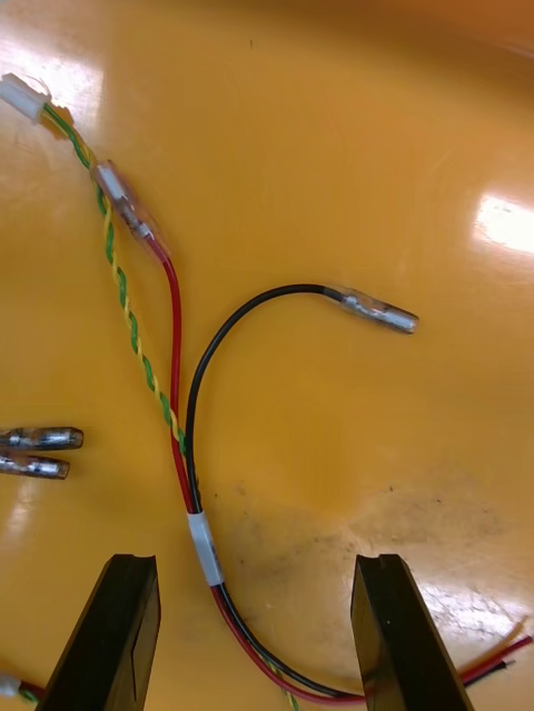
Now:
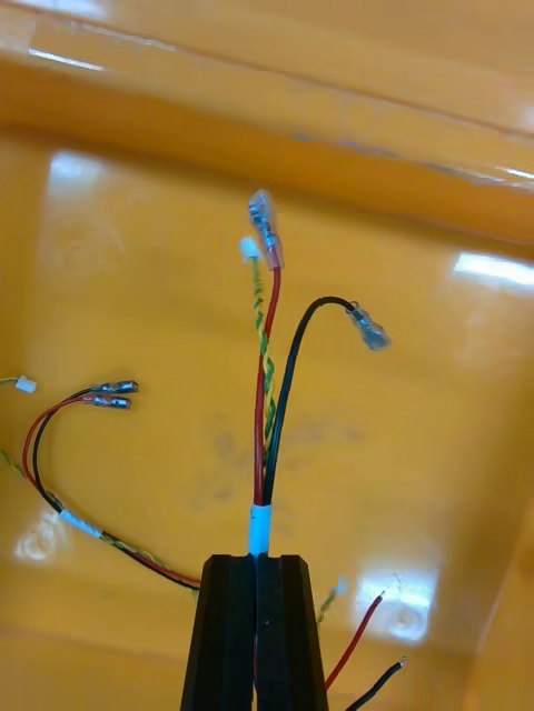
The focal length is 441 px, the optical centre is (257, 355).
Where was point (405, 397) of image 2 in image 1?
out of view
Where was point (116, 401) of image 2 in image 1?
[36, 466]
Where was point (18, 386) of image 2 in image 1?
out of view
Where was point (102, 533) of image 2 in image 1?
[20, 686]
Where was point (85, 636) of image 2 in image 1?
out of view
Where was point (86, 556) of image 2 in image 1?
out of view
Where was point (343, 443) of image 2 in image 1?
[468, 544]
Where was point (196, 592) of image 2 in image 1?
out of view
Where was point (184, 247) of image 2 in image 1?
[180, 148]
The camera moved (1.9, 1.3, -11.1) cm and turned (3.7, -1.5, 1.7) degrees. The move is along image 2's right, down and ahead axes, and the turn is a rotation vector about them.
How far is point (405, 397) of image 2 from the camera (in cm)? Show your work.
In image 1: out of view, so can't triangulate
Estimated depth ≈ 22.3 cm
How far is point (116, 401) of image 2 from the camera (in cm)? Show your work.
In image 1: (36, 466)
Lens distortion: small
With the camera's turn undone = (36, 466) rotated by (-3.7, 1.5, -1.7) degrees = (50, 502)
Shift in y = 502 − 401 = 101 px
Pixels from centre = 502 − 355 = 147 px
Depth = (focal length × move down − pixels from centre × move ahead) ÷ shift = (441 × 1.3 − 147 × (-11.1)) ÷ 101 = (573.3 − (-1631.7)) ÷ 101 = 2205 ÷ 101 = 21.8 cm
